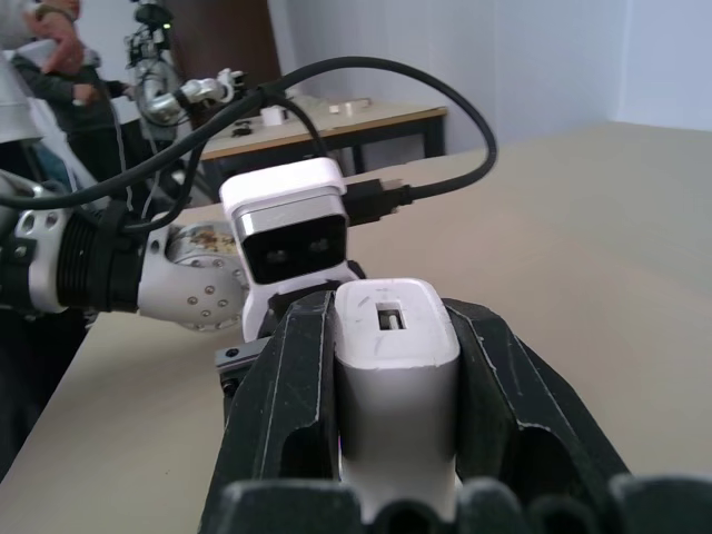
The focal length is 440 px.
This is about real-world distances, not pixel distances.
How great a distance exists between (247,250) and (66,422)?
201 millimetres

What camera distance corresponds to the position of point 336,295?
3.42 inches

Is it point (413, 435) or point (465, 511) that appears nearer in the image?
point (465, 511)

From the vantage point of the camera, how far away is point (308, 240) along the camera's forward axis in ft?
0.623

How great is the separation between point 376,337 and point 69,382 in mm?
329

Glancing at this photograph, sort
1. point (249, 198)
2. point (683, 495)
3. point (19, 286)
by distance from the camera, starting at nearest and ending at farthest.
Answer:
point (683, 495) < point (249, 198) < point (19, 286)

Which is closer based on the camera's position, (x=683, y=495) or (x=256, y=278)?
(x=683, y=495)

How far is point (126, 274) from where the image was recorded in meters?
0.264

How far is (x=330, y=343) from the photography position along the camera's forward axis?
73 millimetres

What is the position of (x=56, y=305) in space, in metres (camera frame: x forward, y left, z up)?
(0.261, 0.176, -0.024)

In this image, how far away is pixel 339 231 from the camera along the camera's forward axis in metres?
0.193

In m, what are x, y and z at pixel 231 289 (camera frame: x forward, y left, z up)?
(0.284, 0.076, -0.015)

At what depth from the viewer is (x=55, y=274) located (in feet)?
0.832

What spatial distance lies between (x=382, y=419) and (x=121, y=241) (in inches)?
9.34

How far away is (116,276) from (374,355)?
0.781 feet

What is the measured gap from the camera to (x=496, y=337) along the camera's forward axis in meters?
0.073

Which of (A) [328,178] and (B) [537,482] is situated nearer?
(B) [537,482]

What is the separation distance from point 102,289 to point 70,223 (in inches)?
1.71

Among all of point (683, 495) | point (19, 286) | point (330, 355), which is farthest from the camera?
point (19, 286)

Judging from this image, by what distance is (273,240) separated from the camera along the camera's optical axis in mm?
182

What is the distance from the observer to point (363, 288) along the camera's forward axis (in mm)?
88

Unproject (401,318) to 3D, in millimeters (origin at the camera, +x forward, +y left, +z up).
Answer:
(82, -9, -10)

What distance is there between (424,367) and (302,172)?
5.25 inches
